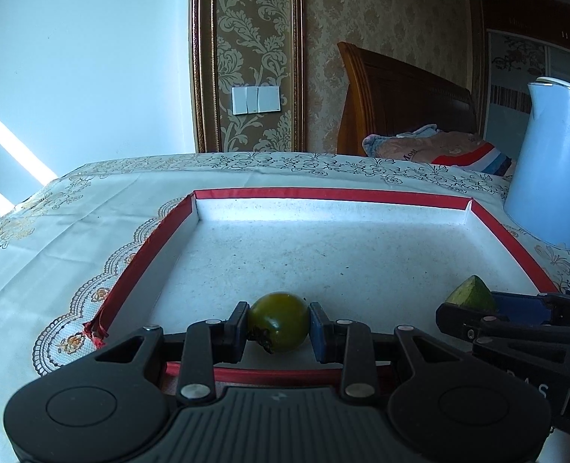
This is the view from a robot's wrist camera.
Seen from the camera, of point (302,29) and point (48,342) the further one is point (302,29).
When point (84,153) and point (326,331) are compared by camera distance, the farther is point (84,153).
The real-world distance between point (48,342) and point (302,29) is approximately 106.4cm.
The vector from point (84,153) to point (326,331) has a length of 83.6cm.
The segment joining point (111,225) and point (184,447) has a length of 31.3cm.
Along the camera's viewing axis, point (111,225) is 28.6cm out.
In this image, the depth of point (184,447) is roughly 3.9cm.
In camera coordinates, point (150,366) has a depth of 6.9cm.
